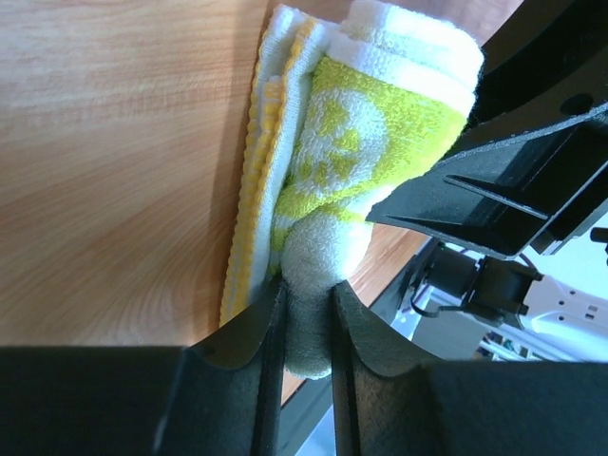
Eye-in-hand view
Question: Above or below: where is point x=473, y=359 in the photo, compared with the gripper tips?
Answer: Below.

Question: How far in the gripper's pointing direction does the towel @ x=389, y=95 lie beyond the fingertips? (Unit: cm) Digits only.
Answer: 1.0

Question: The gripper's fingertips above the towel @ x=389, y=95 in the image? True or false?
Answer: False.

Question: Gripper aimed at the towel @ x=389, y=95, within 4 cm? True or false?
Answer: False.

